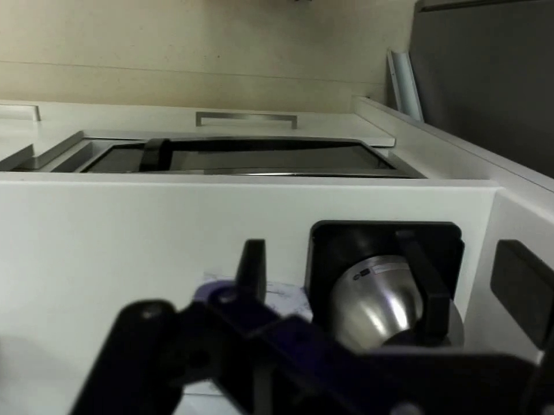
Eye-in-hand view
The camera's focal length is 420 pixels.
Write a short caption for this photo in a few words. Gripper above a white surface with a metal vessel
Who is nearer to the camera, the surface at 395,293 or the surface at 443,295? the surface at 443,295
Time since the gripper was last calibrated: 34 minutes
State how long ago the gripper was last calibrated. 34 minutes ago
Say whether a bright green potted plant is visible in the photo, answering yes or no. No, none visible.
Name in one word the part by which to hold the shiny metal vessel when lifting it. Handle
